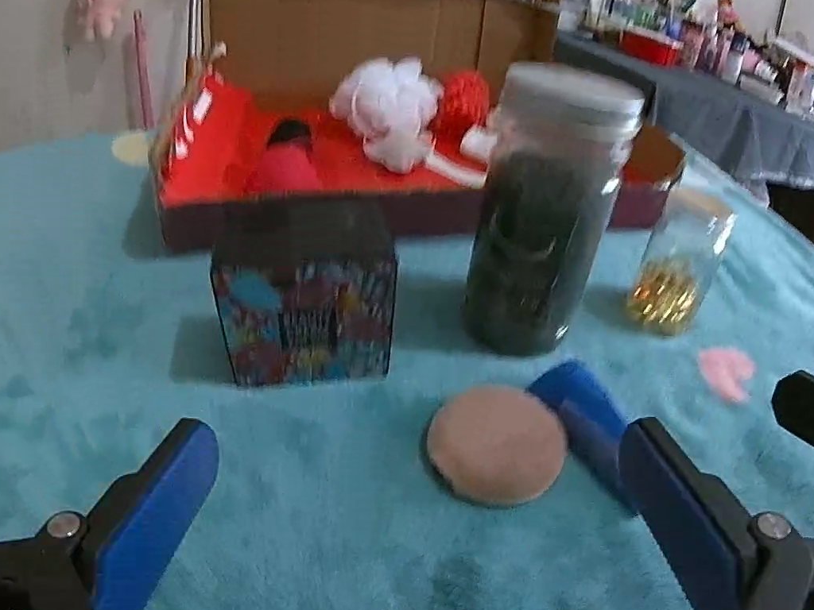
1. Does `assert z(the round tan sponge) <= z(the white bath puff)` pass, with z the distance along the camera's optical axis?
yes
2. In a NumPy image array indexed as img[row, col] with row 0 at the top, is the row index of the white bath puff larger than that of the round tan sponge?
no
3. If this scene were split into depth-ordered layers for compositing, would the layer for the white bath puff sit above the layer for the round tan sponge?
no
